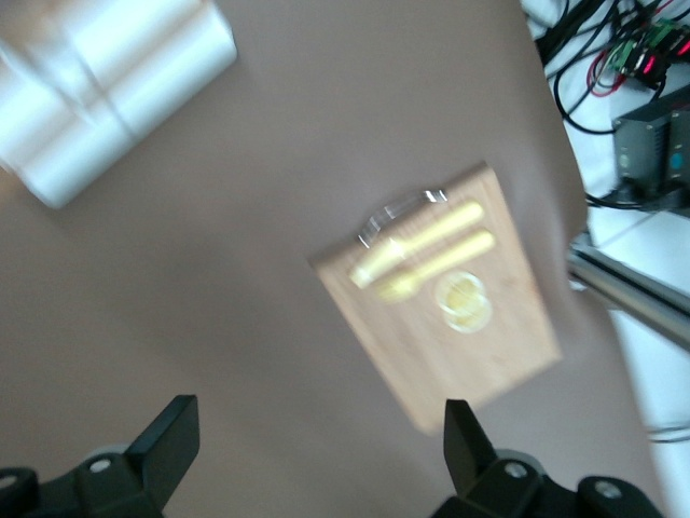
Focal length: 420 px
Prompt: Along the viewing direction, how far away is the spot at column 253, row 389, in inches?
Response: 21.5

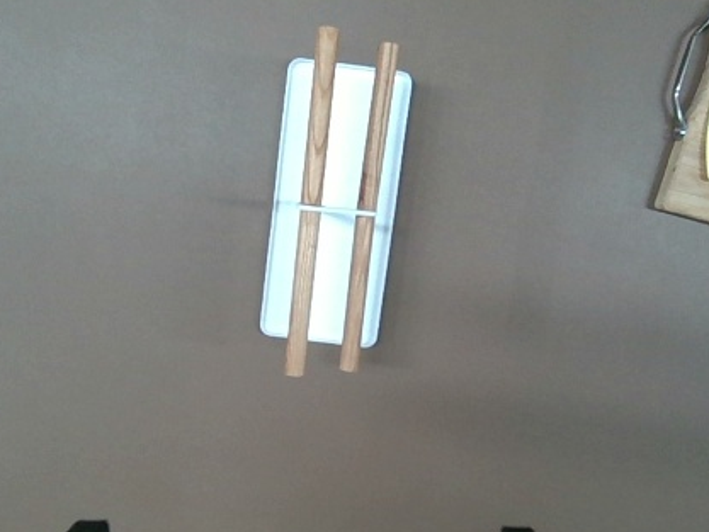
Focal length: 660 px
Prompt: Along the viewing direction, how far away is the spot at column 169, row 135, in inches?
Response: 22.6

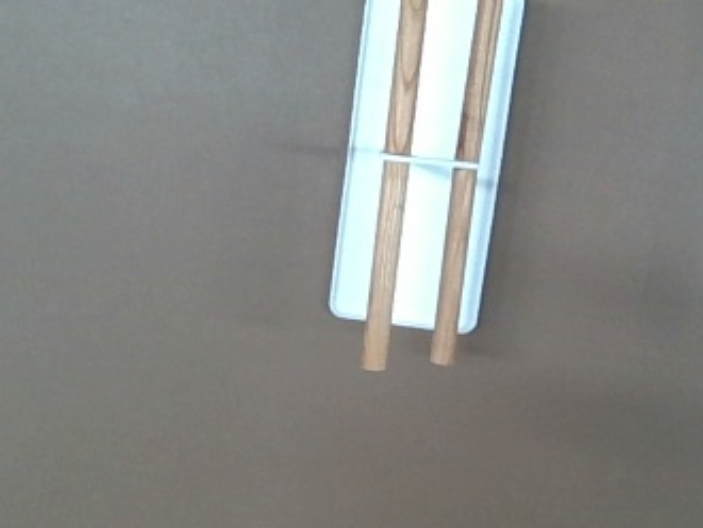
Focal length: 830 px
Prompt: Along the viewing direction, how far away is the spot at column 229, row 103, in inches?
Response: 22.9

